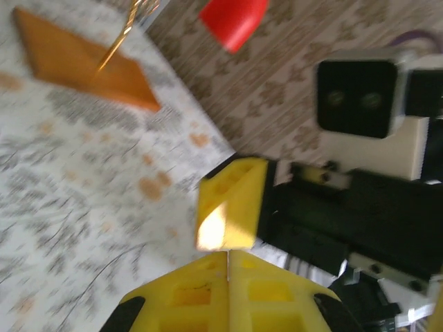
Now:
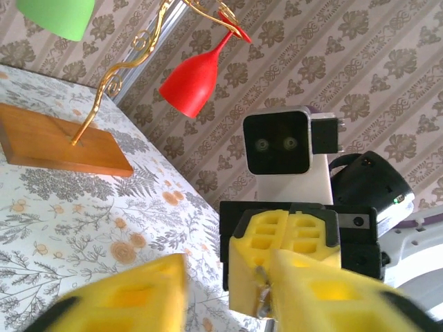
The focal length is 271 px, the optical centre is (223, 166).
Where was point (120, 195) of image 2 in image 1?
[147, 130]
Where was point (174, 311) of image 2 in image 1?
on the gripper
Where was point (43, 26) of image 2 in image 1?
out of view
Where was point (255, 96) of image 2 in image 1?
[299, 38]
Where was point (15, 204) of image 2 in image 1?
[42, 124]
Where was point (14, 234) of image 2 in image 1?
[41, 156]
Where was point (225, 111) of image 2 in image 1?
[263, 52]
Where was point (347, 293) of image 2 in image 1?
on the gripper
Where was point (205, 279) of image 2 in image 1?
hidden
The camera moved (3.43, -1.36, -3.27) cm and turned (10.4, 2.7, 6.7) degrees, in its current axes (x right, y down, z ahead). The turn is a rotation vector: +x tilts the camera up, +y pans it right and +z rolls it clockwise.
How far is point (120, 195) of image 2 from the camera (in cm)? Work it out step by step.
Same point in image 1: (147, 130)
Lens distortion: small
Corrected for the turn = (147, 130) rotated by (-10.4, -2.7, -6.7) degrees = (133, 189)
Shift in x = 133 - 120 = 13 px
Pixels from centre = 133 - 223 = -90 px
Depth = (focal length * move right - pixels from centre * move ahead) / shift = (271 * 3.43 - (-90) * (-3.27)) / 13 = (929.53 - 294.3) / 13 = 635.23 / 13 = 48.9 cm
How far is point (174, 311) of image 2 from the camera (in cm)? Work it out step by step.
Same point in image 1: it moves with the camera, so can't triangulate
Depth by eye ~ 8.0 cm
